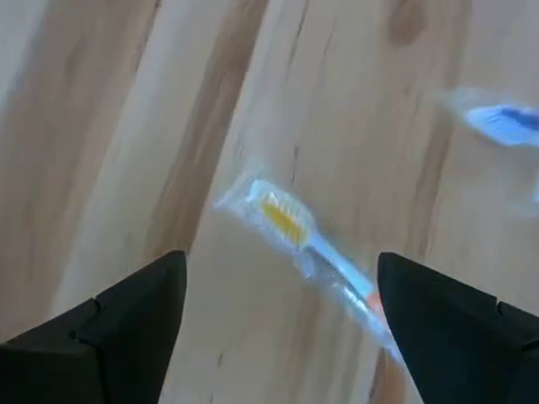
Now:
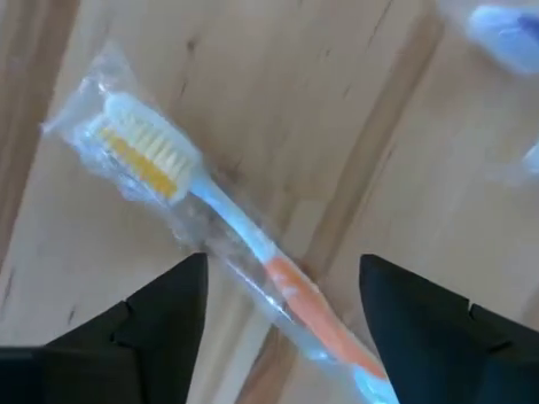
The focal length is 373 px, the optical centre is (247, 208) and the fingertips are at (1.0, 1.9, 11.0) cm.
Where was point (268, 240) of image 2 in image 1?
[364, 277]
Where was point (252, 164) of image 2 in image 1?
[346, 222]
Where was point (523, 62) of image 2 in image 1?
[509, 137]
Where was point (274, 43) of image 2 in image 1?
[347, 145]
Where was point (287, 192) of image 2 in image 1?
[372, 242]
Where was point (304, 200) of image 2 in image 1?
[385, 245]
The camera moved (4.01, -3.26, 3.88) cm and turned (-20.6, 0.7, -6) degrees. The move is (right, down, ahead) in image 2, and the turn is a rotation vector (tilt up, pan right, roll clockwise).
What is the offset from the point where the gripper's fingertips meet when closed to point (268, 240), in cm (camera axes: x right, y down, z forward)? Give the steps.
In image 1: (364, 277)
Lens distortion: small
Corrected for the turn = (364, 277) rotated by (20.6, -0.7, 6) degrees = (357, 153)
Shift in x = 357 - 268 = 89 px
Pixels from centre = 357 - 247 = 110 px
Depth = (focal length × move right - pixels from centre × move ahead) / shift = (373 × 4.01 - 110 × 3.88) / 89 = (1495.73 - 426.8) / 89 = 1068.93 / 89 = 12.0 cm
Right of the camera = (x - centre x) × depth / focal length = (268 - 247) × 12.0 / 373 = 0.7 cm
Down from the camera = (y - centre y) × depth / focal length = (240 - 208) × 12.0 / 373 = 1.0 cm
Offset = (right, down, depth) - fingertips = (0.7, 1.0, 12.0) - (1.0, 1.9, 11.0) = (-0.3, -0.9, 1.0) cm
Between the fingers? maybe
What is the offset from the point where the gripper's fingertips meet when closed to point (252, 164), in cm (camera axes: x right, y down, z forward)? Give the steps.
In image 1: (346, 222)
Lens distortion: small
Corrected for the turn = (346, 222) rotated by (20.6, -0.7, 6) degrees = (351, 95)
Shift in x = 351 - 252 = 99 px
Pixels from centre = 351 - 247 = 104 px
Depth = (focal length × move right - pixels from centre × move ahead) / shift = (373 × 4.01 - 104 × 3.88) / 99 = (1495.73 - 403.52) / 99 = 1092.21 / 99 = 11.0 cm
Right of the camera = (x - centre x) × depth / focal length = (252 - 247) × 11.0 / 373 = 0.1 cm
Down from the camera = (y - centre y) × depth / focal length = (164 - 208) × 11.0 / 373 = -1.3 cm
Offset = (right, down, depth) - fingertips = (0.1, -1.3, 11.0) - (1.0, 1.9, 11.0) = (-0.9, -3.2, 0.0) cm
Between the fingers? no
